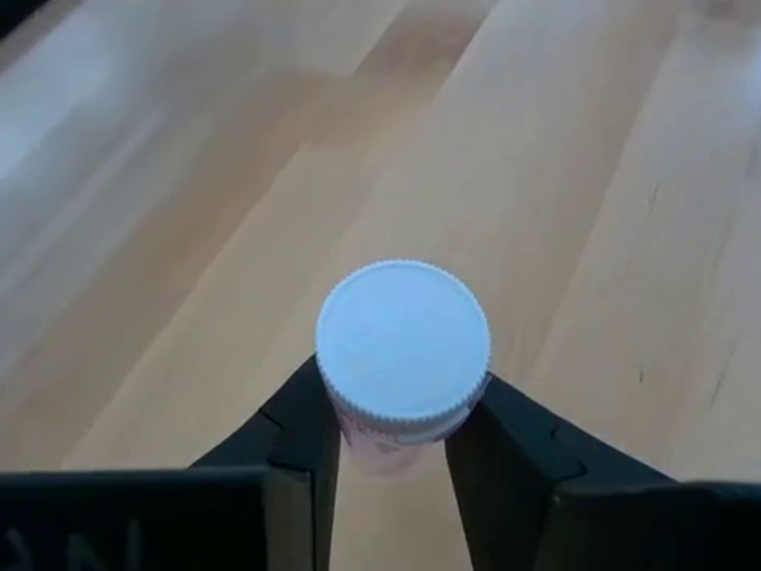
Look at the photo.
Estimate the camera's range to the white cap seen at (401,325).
3.1in

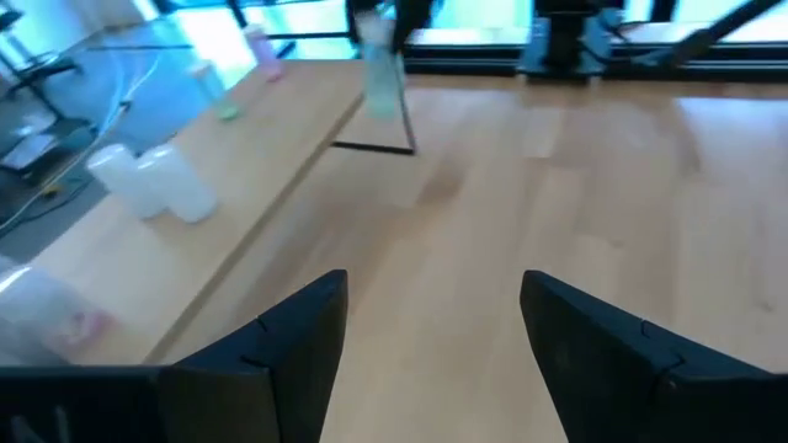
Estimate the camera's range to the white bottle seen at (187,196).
12.7in

